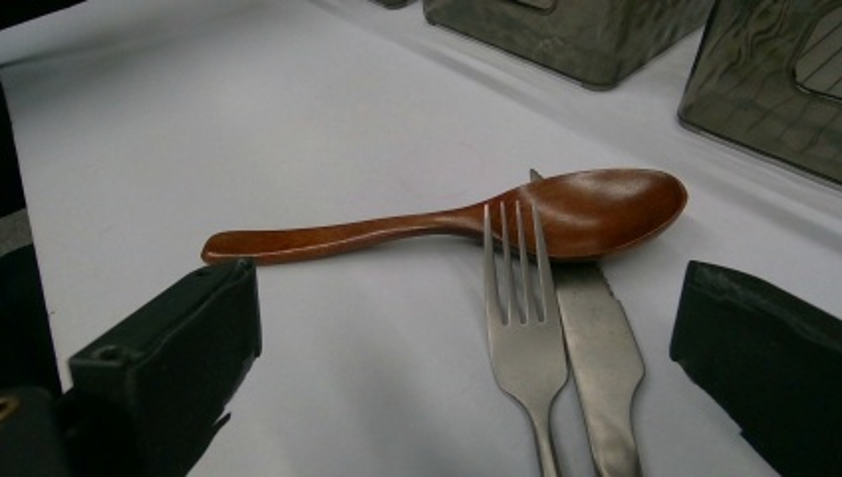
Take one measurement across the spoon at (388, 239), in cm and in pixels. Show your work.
True size ≈ 18.0 cm
Endpoints: (208, 262), (685, 202)
Apparent size = √((685 − 208)² + (262 − 202)²) = 481 px
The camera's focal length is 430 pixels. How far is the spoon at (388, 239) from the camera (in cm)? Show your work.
Distance from the camera = focal length × true size / apparent size = 430 × 18.0 / 481 = 16.1 cm
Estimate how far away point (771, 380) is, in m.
0.06
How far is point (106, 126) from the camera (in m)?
0.27
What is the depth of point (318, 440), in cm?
12.9
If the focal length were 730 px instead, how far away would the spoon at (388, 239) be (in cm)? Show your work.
Distance from the camera = focal length × true size / apparent size = 730 × 18.0 / 481 = 27.3 cm
